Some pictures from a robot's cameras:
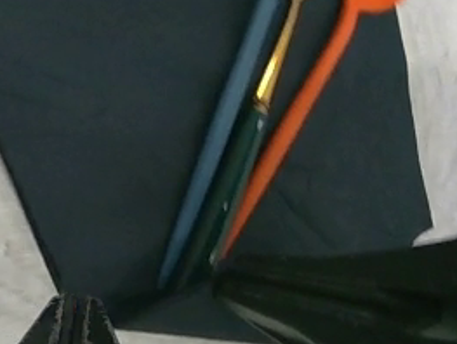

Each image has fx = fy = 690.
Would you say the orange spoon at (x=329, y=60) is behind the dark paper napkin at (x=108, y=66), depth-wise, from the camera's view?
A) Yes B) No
A

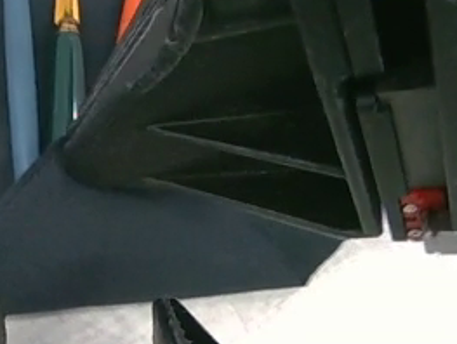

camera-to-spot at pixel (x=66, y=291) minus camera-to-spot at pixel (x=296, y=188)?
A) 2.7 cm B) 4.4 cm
B

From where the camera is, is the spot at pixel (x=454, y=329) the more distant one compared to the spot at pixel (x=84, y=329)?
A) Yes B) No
A

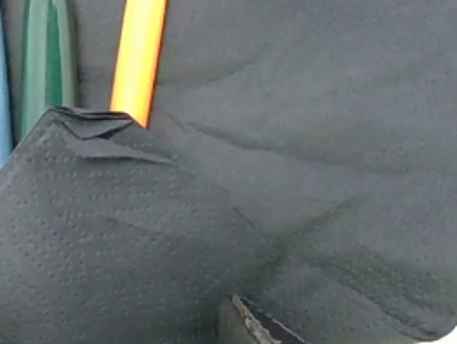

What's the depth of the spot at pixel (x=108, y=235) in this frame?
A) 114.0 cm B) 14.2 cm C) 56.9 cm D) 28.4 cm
B

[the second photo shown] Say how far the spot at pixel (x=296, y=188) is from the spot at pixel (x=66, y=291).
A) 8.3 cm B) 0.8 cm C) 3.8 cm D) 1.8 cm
A

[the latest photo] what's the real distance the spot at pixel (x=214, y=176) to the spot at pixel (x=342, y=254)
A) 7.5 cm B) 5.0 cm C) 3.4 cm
C

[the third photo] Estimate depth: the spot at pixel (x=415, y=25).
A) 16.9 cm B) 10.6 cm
A

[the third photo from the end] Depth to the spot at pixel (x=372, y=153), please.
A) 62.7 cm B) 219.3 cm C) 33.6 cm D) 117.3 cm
C

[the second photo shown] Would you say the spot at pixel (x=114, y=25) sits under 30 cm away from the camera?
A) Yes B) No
A

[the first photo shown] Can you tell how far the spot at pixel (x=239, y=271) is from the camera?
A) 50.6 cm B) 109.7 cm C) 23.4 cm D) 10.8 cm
C

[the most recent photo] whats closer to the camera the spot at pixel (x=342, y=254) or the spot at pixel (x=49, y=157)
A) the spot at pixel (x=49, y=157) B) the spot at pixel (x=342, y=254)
A

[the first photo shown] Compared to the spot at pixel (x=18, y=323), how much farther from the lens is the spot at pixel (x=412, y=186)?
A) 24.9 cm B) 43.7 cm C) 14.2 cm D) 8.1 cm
C

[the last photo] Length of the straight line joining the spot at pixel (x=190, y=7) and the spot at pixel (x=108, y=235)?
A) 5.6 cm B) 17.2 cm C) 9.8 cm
A

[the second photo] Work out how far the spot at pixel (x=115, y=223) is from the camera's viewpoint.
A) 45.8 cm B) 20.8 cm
B

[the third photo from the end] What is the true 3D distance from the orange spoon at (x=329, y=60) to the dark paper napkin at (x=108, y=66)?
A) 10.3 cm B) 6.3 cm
A

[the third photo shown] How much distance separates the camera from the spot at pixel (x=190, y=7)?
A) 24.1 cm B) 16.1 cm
B

